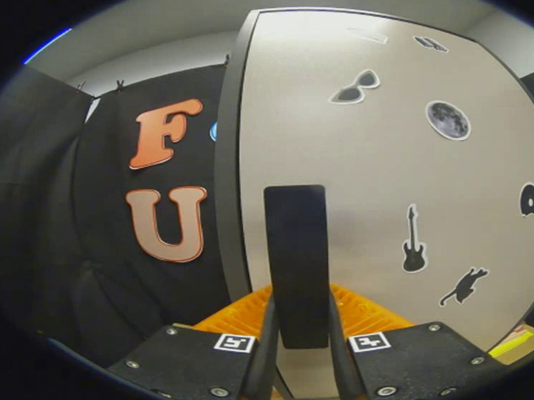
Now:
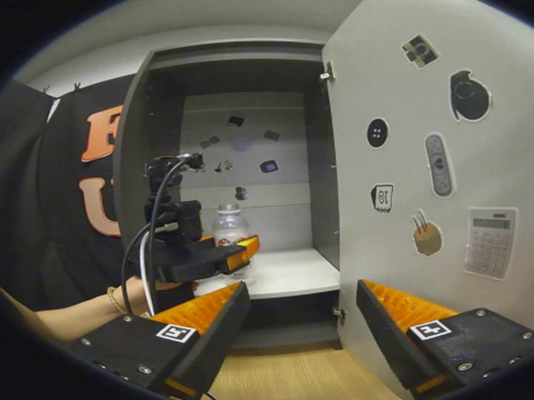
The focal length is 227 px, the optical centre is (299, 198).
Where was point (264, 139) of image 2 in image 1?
hidden
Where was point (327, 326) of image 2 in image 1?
hidden
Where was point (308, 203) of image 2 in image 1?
hidden
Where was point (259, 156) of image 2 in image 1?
hidden
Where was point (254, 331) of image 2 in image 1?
hidden
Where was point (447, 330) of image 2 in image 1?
on the gripper
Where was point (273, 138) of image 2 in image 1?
hidden
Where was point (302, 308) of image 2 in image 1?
hidden
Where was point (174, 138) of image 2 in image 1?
hidden
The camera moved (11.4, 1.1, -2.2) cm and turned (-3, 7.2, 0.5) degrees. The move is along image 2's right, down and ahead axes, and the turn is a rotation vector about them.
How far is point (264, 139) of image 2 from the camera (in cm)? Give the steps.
Same point in image 1: hidden, so can't triangulate
Depth ~ 26.8 cm
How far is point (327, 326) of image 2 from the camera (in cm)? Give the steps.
Same point in image 1: hidden, so can't triangulate
Depth ~ 22.8 cm
